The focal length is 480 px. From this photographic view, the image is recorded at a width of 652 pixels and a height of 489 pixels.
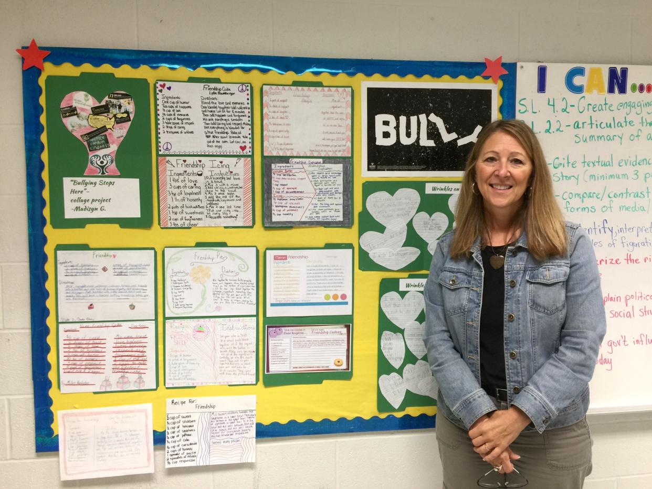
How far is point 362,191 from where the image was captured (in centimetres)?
163

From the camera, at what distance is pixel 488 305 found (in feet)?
4.30

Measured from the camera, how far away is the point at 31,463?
61.7 inches

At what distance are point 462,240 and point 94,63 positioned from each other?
1258 millimetres

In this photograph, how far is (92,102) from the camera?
151cm

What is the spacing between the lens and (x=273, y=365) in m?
1.63

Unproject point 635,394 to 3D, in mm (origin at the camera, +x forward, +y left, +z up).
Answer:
(1750, -1136, -551)

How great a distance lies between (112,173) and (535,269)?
1.30m

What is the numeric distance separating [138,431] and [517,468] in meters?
1.18

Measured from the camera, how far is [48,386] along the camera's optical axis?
154 centimetres

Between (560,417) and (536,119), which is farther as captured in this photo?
(536,119)

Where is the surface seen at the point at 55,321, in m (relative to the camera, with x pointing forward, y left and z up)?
(1.54, 0.87, -0.25)

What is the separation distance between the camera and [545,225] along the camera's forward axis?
1.28m

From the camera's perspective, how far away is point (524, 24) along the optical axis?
1.67 m

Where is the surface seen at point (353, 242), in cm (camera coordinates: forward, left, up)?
(163, -9, 1)

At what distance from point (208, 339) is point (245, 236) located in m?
0.36

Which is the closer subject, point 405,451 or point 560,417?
point 560,417

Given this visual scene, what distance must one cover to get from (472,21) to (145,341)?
1.55 metres

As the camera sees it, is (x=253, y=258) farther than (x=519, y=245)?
Yes

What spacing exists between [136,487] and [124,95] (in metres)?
1.30

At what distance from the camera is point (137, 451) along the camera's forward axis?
1.59 meters
